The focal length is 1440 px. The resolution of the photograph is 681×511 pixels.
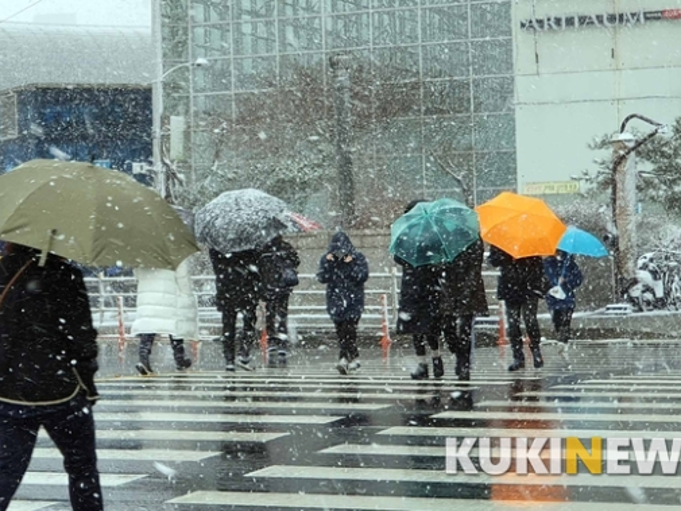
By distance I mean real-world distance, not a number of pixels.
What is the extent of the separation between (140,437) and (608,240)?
22260mm

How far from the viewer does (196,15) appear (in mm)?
53653

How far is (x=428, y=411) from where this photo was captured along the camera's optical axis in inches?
412

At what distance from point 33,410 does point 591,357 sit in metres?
12.4

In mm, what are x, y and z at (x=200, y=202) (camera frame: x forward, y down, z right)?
(48669, -1780, -4746)

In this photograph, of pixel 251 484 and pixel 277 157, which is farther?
pixel 277 157

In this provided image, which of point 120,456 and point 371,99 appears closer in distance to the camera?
point 120,456

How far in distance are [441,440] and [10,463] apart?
144 inches

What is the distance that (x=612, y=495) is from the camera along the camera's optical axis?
682 centimetres

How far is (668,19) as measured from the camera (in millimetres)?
50333

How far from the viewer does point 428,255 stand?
1238 centimetres

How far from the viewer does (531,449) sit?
8.32m

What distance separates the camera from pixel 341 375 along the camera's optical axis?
1456 cm

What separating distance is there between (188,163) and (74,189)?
47.4 m

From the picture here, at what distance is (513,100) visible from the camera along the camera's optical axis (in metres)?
50.5

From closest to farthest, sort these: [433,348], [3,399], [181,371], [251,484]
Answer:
[3,399]
[251,484]
[433,348]
[181,371]

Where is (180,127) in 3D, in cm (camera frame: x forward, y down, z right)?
(4703, -419, -525)

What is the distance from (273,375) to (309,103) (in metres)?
33.4

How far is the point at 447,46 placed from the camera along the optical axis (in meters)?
49.8

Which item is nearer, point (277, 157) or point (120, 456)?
point (120, 456)

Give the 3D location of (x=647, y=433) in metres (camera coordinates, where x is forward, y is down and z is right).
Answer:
(9.00, 1.10, 1.91)

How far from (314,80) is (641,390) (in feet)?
121

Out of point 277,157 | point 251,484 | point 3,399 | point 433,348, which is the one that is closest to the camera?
point 3,399
